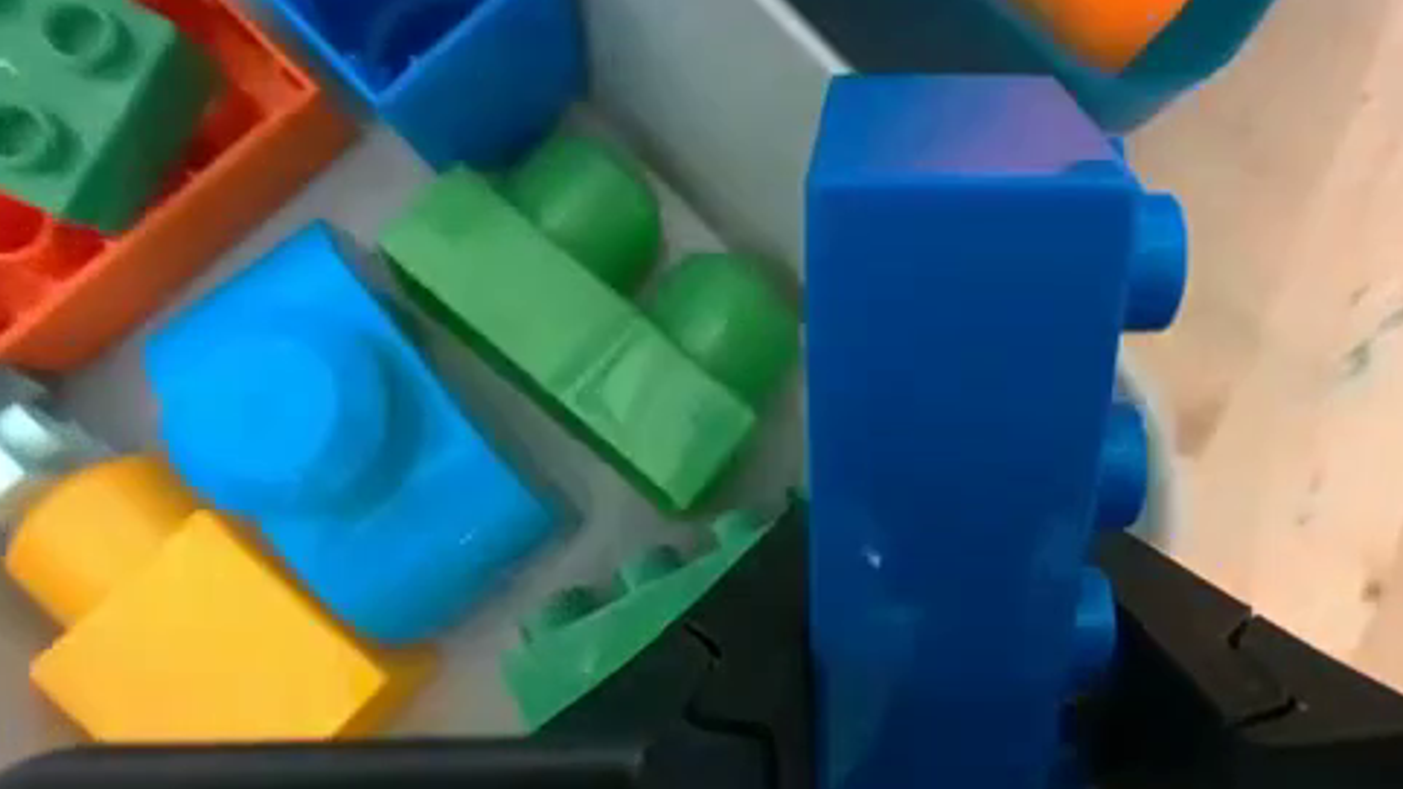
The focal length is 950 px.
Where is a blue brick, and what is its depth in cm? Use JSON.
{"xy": [953, 417], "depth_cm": 6.2}
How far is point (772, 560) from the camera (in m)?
0.088
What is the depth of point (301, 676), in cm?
12.9
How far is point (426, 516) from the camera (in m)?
0.126
